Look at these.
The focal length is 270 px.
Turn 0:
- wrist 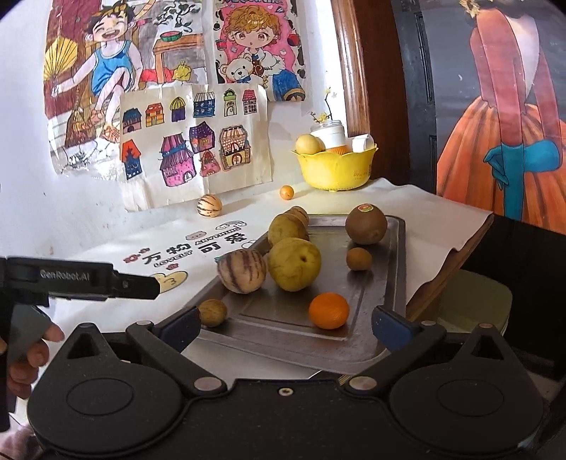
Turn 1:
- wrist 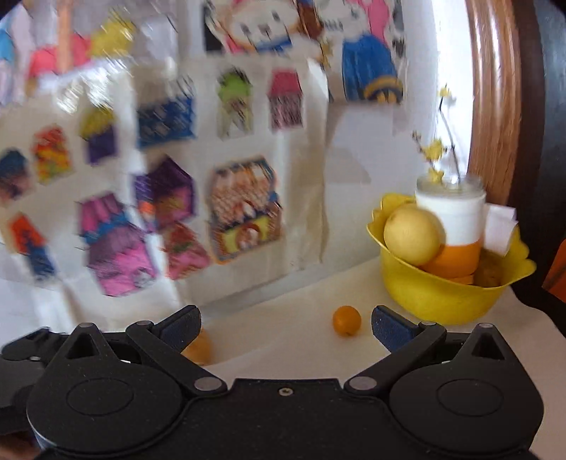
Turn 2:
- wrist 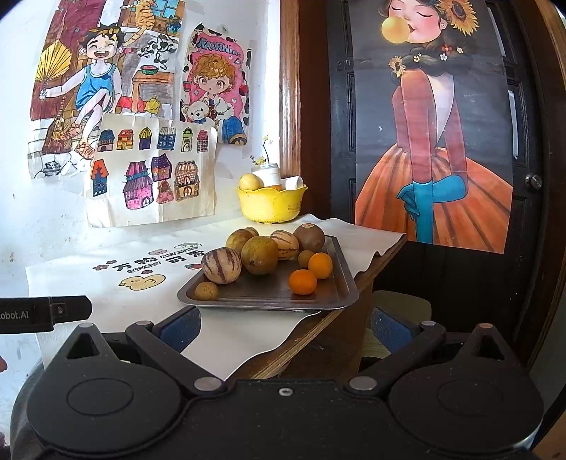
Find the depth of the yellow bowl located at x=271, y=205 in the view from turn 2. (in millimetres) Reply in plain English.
Around 694 mm.

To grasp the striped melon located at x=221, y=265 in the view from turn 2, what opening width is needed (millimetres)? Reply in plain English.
I'd put it at 51 mm.

